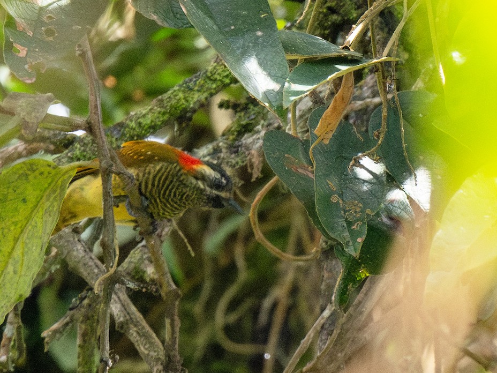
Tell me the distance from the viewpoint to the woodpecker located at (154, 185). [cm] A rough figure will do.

64 cm

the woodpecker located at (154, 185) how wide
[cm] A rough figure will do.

6 cm

